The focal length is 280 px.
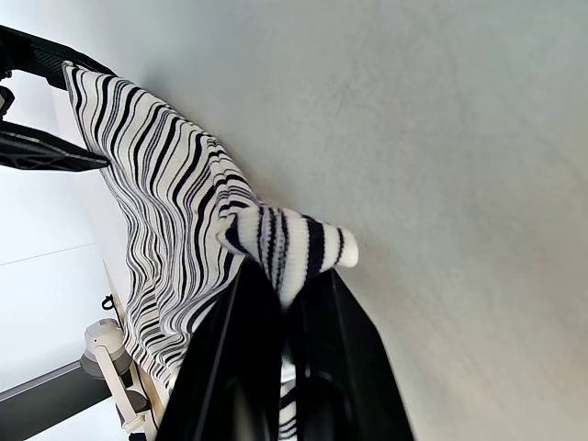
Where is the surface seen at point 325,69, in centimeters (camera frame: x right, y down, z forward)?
(1.0, -5.5, 9.3)

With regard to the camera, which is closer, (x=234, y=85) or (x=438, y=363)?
(x=438, y=363)

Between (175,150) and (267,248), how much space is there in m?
0.116

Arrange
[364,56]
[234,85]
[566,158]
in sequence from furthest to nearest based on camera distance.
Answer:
[234,85] → [364,56] → [566,158]

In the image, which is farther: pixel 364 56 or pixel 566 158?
pixel 364 56

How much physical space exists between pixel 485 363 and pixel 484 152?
59mm

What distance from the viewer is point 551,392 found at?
72 mm

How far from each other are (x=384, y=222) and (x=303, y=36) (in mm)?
69

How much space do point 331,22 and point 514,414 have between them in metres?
0.129

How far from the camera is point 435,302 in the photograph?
0.278 feet

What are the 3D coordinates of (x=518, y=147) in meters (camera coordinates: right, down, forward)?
(0.052, -0.021, 0.065)

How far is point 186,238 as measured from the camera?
0.493 ft

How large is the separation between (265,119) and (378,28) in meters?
0.055

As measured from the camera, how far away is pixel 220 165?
14.0cm

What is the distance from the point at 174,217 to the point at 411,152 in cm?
12.7

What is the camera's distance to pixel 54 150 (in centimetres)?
18.8

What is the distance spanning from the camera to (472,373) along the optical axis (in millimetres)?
83

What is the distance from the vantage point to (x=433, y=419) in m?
0.095

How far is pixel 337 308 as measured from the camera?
0.197 feet

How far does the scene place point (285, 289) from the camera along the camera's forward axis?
6.5cm

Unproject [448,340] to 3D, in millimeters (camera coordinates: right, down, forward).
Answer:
(47, 32, 85)

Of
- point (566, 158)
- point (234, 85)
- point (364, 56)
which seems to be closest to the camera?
point (566, 158)
